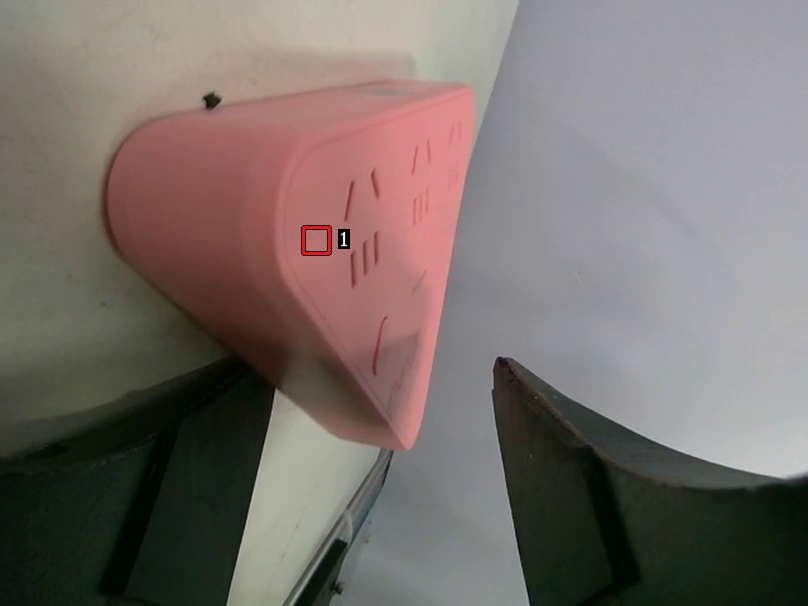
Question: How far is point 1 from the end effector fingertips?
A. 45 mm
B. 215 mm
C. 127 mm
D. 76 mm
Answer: D

